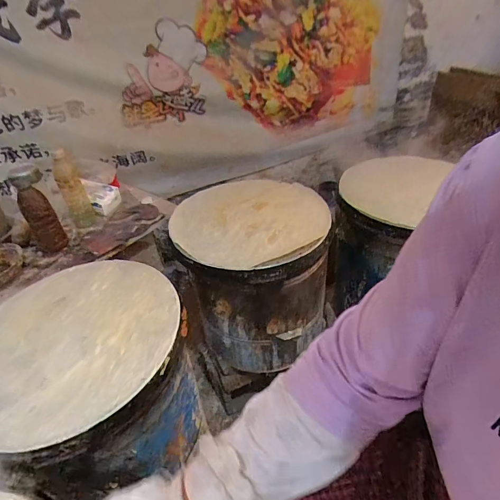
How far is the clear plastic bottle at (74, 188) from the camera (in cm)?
93.3
